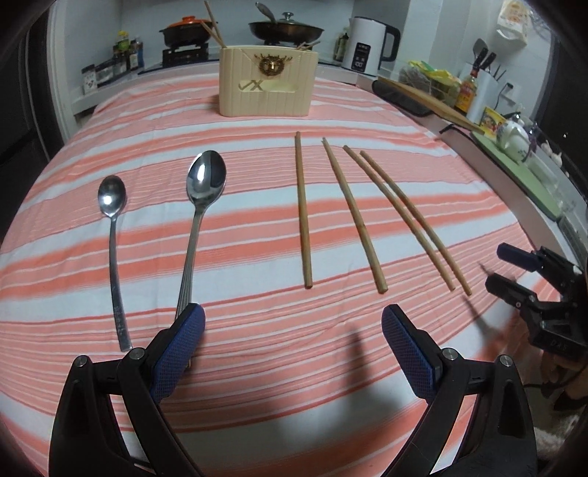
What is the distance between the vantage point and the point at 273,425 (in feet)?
0.32

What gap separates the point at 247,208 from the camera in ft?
0.65

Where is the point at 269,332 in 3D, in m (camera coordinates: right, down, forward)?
(-0.013, 0.056, 0.133)

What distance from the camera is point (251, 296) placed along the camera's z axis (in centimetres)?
14.8

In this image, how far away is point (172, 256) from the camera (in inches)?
6.22

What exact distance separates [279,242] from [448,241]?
0.608 ft

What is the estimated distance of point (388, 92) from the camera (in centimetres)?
51.5

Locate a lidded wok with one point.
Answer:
(284, 29)

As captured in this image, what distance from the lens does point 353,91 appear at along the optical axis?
565mm

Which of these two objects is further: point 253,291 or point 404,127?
point 404,127

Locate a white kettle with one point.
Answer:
[367,46]

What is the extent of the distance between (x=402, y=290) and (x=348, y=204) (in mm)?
98

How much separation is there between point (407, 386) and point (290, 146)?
0.945 ft

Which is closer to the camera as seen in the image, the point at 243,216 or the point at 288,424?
the point at 288,424

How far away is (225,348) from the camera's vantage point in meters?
0.12

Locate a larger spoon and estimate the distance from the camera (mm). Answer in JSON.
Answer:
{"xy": [205, 183], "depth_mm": 197}

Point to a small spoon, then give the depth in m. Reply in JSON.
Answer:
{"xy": [111, 205], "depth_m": 0.170}

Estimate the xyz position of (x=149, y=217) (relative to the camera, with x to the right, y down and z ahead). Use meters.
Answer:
(-0.131, -0.024, 0.179)

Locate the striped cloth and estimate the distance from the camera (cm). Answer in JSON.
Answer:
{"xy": [257, 330], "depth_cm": 13.3}

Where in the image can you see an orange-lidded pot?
(183, 31)

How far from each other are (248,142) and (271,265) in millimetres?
192

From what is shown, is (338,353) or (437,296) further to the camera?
(437,296)

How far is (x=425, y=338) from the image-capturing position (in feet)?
0.25
